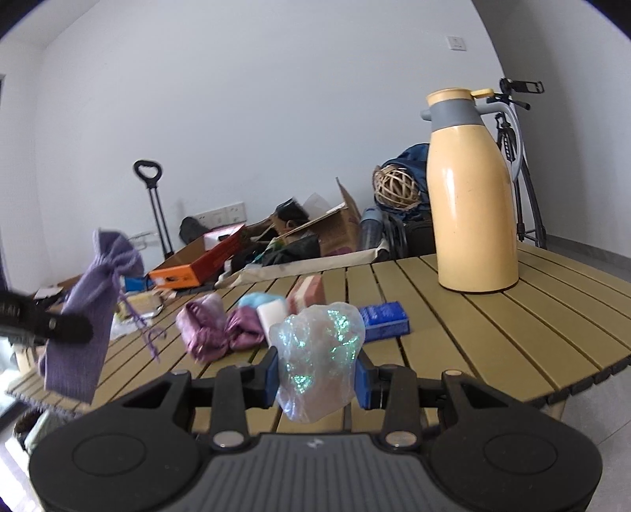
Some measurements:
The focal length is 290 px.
| depth of the crumpled iridescent plastic wrapper located at (320,355) | 12.3 centimeters. |
| closest between pixel (260,294) and pixel (384,139) | Pixel (260,294). |
| closer to viewer pixel (288,367) vs pixel (318,263) | Pixel (288,367). |
| pixel (307,220) observed depth | 114.2 centimeters. |
